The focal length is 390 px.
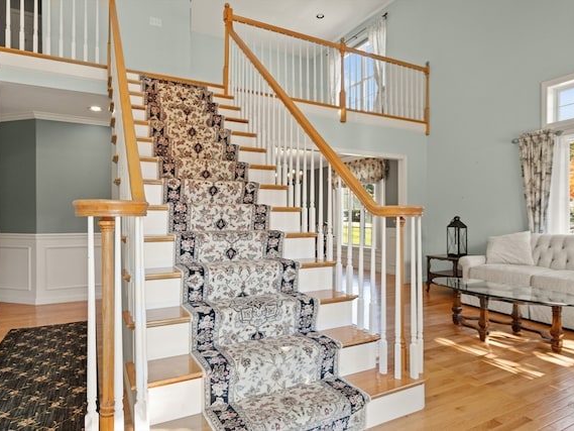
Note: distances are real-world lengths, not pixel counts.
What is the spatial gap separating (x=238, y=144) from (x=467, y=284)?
2589 mm

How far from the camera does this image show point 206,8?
23.4 feet

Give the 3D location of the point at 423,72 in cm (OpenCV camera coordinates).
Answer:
(214, -225, 611)

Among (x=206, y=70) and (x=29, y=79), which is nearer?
(x=29, y=79)

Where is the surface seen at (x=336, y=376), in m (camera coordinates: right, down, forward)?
(0.28, 0.90, 2.18)

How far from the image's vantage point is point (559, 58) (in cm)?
443

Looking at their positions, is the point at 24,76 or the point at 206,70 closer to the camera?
the point at 24,76

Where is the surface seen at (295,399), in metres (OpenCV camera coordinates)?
(0.04, 0.91, 1.94)

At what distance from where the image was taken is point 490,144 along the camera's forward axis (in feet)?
17.1

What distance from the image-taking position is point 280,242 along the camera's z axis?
9.37ft

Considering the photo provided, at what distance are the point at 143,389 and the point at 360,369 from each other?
123 cm

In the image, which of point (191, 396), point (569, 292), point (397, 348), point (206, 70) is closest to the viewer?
point (191, 396)

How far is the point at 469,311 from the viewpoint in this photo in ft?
14.4

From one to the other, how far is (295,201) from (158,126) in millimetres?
1490

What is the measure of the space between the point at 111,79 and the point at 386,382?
3542mm

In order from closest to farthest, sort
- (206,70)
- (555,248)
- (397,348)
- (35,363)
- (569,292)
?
1. (397,348)
2. (35,363)
3. (569,292)
4. (555,248)
5. (206,70)

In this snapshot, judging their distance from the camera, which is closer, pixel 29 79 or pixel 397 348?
pixel 397 348

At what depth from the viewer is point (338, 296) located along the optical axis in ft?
8.33

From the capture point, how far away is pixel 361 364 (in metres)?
2.28

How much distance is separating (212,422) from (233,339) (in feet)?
1.58

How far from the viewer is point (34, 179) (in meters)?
4.87

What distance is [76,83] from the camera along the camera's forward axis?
3955mm

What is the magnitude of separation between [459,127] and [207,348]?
5.03 m
